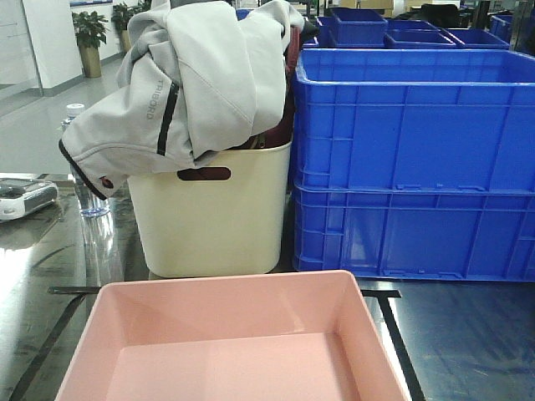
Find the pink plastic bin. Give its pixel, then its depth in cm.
(313, 332), 57.4 cm
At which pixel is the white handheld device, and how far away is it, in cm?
(20, 197), 82.9 cm
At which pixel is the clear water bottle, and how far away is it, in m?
(93, 205), 0.865 m
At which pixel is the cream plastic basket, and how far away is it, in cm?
(224, 215), 62.7 cm
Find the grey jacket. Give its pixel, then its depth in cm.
(195, 81), 45.9 cm
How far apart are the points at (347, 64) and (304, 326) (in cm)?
52.8
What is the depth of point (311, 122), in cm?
58.1
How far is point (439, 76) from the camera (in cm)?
83.3
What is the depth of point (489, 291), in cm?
67.3
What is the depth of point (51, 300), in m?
0.648
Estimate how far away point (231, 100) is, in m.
0.479
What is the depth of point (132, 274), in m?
0.711
